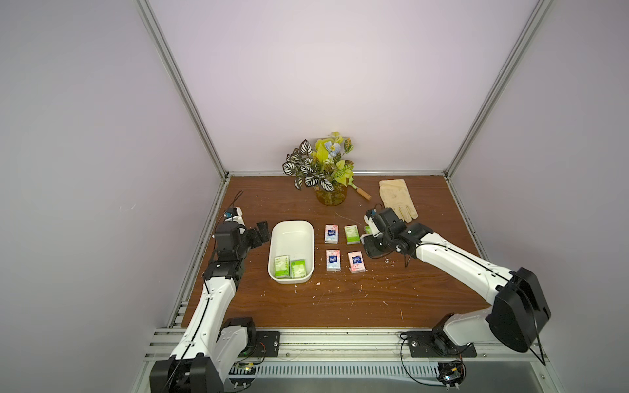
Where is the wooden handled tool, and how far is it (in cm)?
(364, 194), 112.8 cm
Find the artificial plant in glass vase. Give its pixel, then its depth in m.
(324, 166), 0.945 m
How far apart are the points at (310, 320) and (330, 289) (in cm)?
12.4
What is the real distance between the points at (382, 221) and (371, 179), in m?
0.569
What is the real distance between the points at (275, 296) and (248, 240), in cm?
26.2
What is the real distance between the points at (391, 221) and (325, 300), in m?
0.399
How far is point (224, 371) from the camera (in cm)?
50.8
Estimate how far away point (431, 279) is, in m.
0.883
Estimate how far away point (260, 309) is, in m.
0.825
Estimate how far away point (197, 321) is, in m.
0.464
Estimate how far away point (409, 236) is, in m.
0.587
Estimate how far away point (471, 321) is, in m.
0.546
